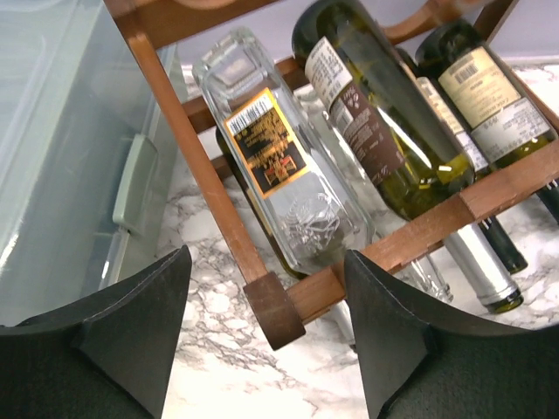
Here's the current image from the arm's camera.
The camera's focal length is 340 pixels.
Question: Left of the end effector or right of it, where's the wine bottle near <493, 231>?
Answer: right

Question: Hey, is the tan label near <474, 83> within 24 cm of your fingertips right now? Return a boolean.
Answer: False

Question: How far from the tips of my gripper is the wine rack near <150, 25> in centimeters? Just the number.
Answer: 17.5

Question: Robot, how far forward along the gripper's axis is the wine bottle near <493, 231> from your fingertips in centimeters? Just the number.
Answer: 14.4

